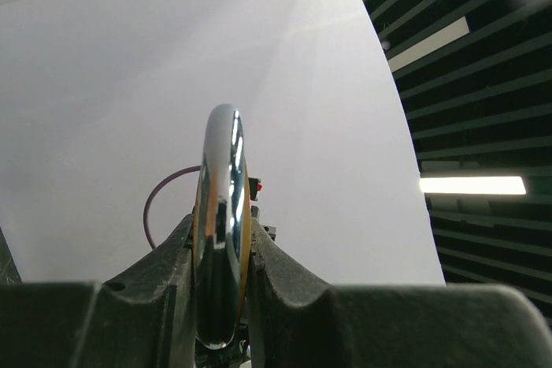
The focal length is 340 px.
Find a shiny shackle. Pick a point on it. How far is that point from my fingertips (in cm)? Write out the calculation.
Where the fingertips would meet: pixel (221, 222), depth: about 14.9 cm
Shiny shackle: pixel (222, 171), depth: about 10.5 cm
Ahead = object depth - fingertip depth = 10.5 - 14.9 = -4.4 cm
Right of the fingertips: about 0.1 cm
Down from the fingertips: about -2.1 cm
Total distance = sqrt(ahead^2 + right^2 + down^2) = sqrt((-4.4)^2 + 0.1^2 + (-2.1)^2) = 4.9 cm
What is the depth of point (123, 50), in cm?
76.6
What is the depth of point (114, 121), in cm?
75.7
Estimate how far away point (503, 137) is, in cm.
193.3
